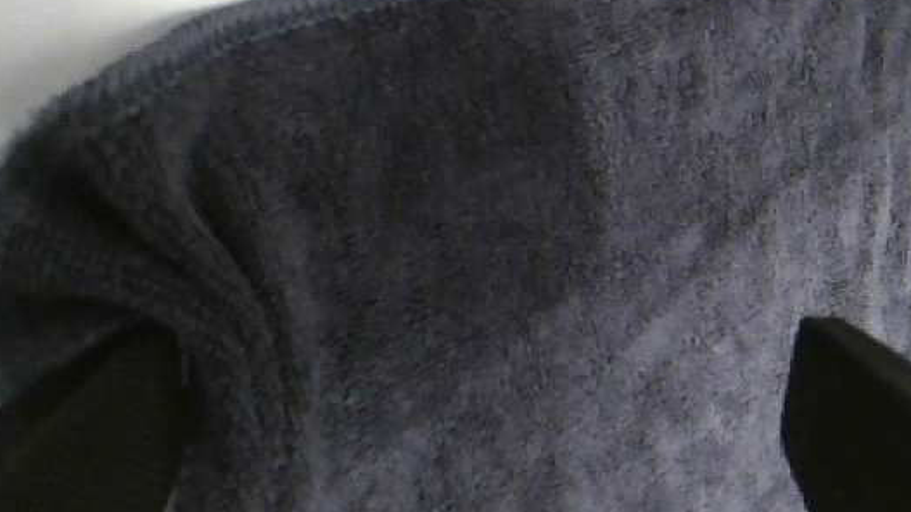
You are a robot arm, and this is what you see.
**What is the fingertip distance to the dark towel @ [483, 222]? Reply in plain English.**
3.9 centimetres in a straight line.

